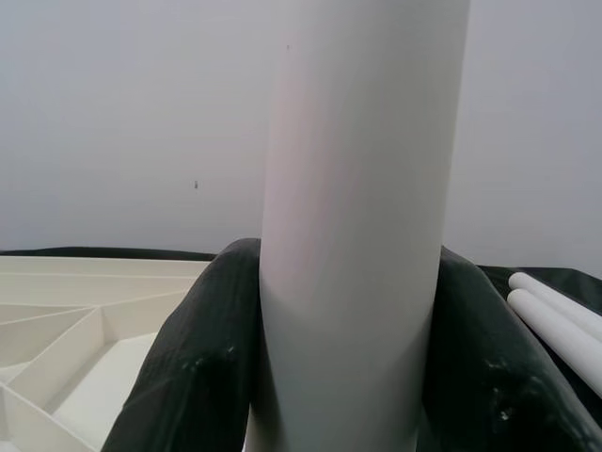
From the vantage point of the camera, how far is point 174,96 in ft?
1.695

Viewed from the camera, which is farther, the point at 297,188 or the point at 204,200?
the point at 204,200

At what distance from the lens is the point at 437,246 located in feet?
0.218

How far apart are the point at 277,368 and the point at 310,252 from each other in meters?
0.022

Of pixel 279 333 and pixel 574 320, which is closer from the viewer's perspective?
pixel 279 333

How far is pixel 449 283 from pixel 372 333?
1.8 cm

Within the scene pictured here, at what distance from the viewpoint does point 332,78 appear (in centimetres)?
5.8

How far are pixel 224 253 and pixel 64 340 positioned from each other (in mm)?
303

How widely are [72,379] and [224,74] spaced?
39.2 centimetres

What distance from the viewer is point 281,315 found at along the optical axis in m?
0.064

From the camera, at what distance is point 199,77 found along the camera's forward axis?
0.510 m

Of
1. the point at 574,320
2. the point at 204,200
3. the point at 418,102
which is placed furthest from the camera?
the point at 204,200

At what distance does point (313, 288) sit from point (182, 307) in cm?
2.2

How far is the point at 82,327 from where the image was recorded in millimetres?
321

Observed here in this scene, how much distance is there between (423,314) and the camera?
2.57 inches

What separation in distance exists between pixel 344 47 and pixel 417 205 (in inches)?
1.07

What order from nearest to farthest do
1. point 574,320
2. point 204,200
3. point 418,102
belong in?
point 418,102 → point 574,320 → point 204,200

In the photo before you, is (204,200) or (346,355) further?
(204,200)

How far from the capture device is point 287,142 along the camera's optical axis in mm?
62

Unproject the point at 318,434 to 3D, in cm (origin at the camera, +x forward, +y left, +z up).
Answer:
(6.5, -0.3, -3.6)

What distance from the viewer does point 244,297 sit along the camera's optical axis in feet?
0.211

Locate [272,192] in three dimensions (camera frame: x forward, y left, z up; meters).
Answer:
(0.066, 0.005, 0.005)

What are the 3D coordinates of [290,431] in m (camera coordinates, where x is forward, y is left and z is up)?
(0.066, 0.002, -0.037)
